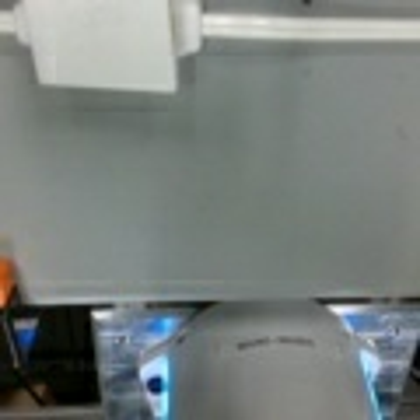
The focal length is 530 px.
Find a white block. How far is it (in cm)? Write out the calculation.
Location: (99, 43)
Endpoints: (29, 47), (169, 47)
Apparent span = 169 - 29 = 140 px
Physical span: about 4.2 cm
Distance from the camera = focal length * physical span / apparent span = 530 * 4.2 / 140 = 15.9 cm
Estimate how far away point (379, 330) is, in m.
0.420
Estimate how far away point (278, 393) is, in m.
0.333
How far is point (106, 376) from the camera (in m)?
0.425
